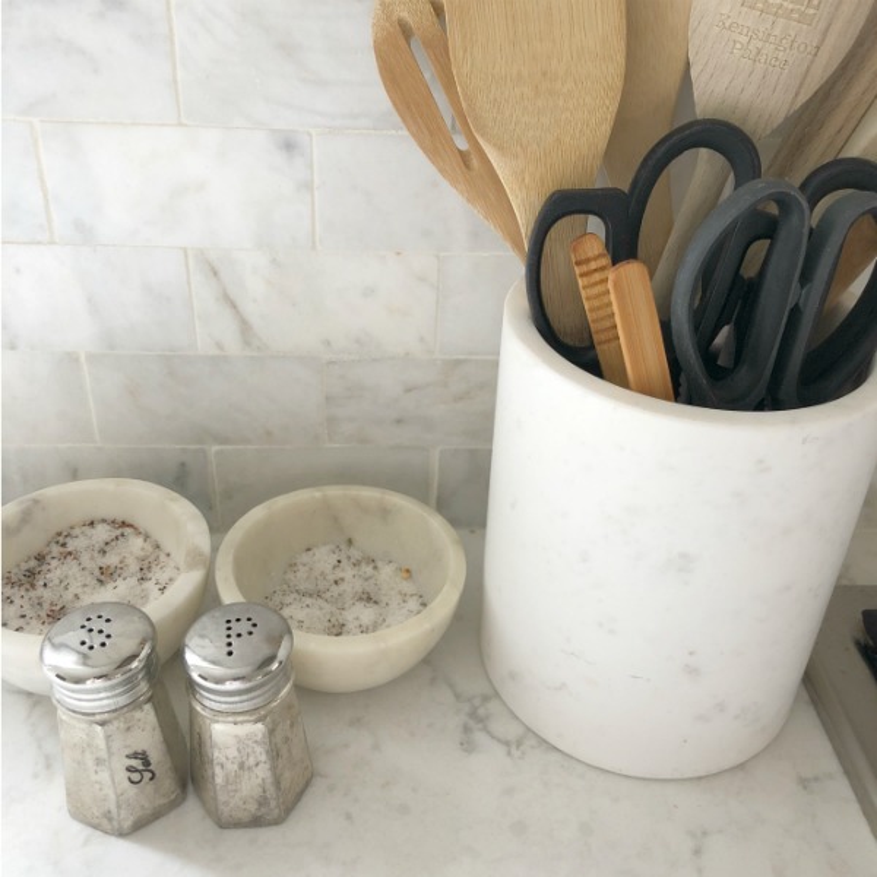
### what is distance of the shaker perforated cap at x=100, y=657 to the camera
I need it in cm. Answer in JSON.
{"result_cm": 53.5}

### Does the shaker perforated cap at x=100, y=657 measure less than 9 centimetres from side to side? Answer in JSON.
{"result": true}

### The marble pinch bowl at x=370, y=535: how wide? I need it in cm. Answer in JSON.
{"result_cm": 9.2}

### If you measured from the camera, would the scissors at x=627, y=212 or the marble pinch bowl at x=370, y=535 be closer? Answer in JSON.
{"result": "scissors"}

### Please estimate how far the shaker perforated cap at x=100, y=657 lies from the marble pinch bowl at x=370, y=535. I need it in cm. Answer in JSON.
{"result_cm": 18.0}

